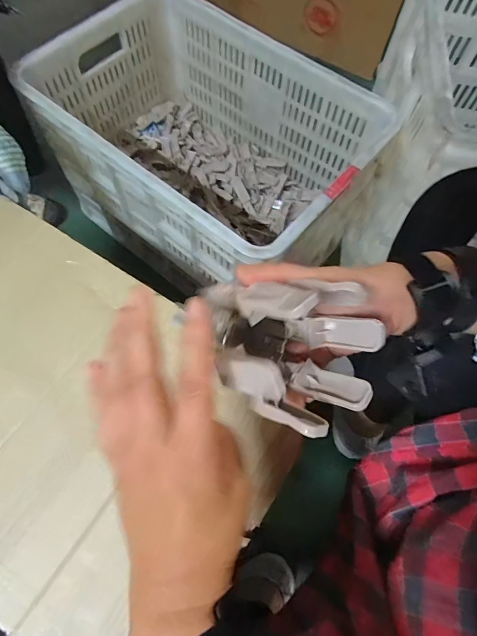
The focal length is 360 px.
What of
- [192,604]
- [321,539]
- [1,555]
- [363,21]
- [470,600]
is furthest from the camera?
[363,21]

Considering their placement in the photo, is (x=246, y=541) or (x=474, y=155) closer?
(x=246, y=541)

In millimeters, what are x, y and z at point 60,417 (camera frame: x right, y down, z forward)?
(-195, 111, 386)

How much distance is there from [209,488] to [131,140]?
81.6cm

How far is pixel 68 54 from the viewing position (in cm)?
64.2

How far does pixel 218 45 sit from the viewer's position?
2.396 feet

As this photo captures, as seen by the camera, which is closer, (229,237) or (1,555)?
(1,555)

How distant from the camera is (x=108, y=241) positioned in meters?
0.833

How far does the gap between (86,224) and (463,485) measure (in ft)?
2.732

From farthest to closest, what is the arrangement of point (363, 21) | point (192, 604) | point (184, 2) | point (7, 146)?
1. point (363, 21)
2. point (184, 2)
3. point (7, 146)
4. point (192, 604)

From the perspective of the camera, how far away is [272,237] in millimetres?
742

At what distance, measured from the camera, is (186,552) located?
17.6 centimetres

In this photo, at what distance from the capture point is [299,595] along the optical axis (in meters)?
0.393

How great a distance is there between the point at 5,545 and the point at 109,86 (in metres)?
0.779

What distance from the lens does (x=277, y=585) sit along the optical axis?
1.621ft

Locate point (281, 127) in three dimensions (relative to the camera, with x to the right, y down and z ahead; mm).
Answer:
(84, -373, 741)

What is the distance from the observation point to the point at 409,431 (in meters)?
0.388

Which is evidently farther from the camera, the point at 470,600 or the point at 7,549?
the point at 7,549

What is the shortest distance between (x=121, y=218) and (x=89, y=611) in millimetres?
606

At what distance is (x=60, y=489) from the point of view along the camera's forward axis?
35.7cm

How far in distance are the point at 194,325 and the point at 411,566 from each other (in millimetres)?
282

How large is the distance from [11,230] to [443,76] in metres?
0.569

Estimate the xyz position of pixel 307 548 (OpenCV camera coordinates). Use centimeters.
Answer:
(11.8, 39.5, 59.5)
